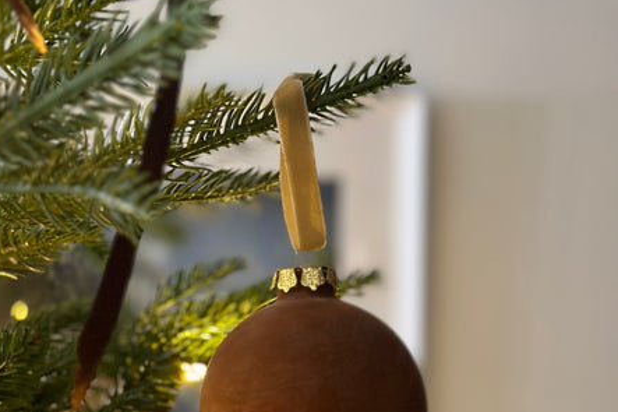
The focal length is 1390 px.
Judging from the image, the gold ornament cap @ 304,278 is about 2.2 cm long.
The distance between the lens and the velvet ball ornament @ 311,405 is 44.6 cm.
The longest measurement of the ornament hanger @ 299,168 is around 6.3 cm.
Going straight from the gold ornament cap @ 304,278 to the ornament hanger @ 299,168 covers 4.0 cm.
